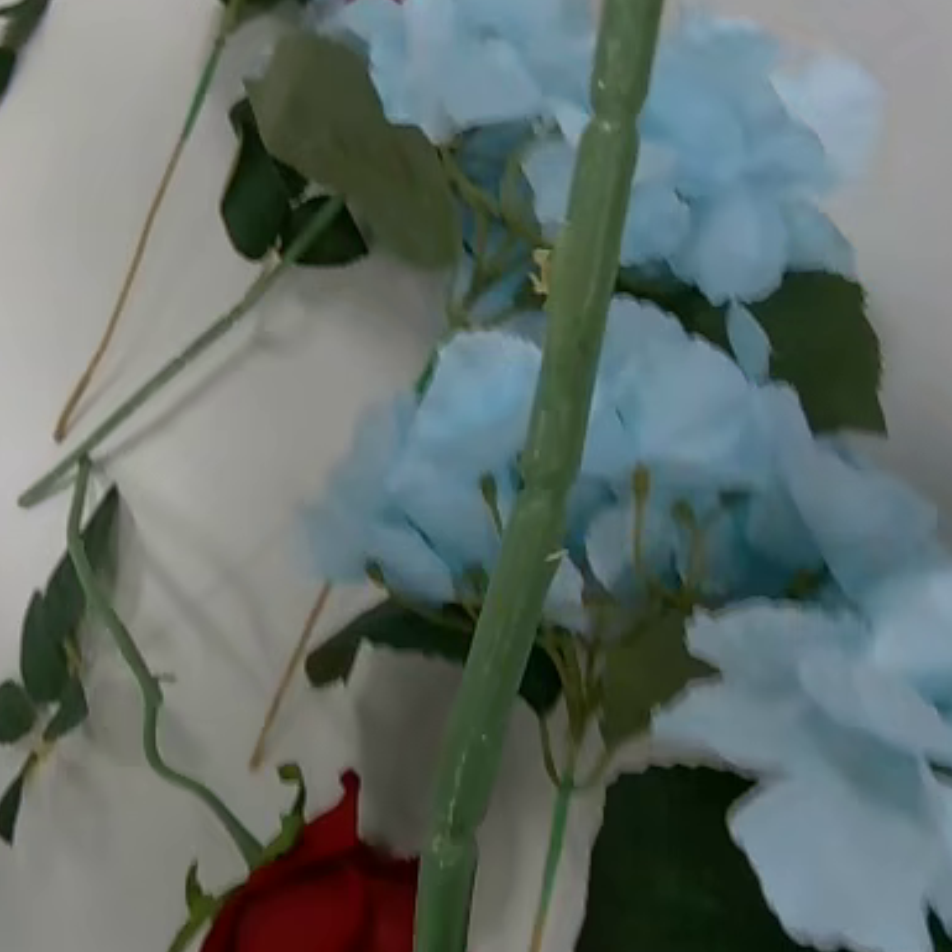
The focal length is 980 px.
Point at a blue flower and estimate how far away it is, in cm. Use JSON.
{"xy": [886, 767], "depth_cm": 14.6}
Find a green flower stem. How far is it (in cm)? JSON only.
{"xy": [152, 696], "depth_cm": 34.2}
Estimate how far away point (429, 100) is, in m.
0.250
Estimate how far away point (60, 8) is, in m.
0.591
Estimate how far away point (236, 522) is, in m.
0.403
